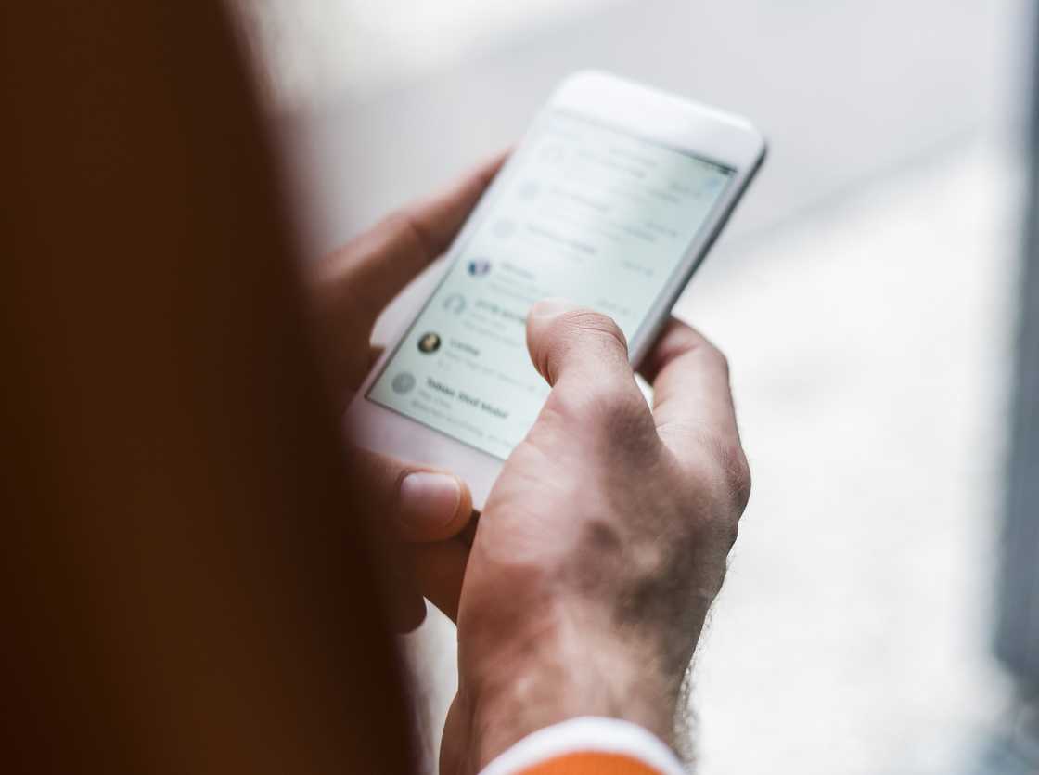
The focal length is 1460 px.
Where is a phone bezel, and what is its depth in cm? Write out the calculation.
Location: (624, 118)
Endpoints: (394, 454), (702, 105)
Apparent span = √((702 - 394)² + (454 - 105)²) = 465 px
True span ≈ 13.2 cm
Depth = focal length · true span / apparent span = 1460 · 13.2 / 465 = 41.4 cm
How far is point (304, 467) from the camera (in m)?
0.226
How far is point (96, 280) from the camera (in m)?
0.210
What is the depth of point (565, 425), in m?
0.333
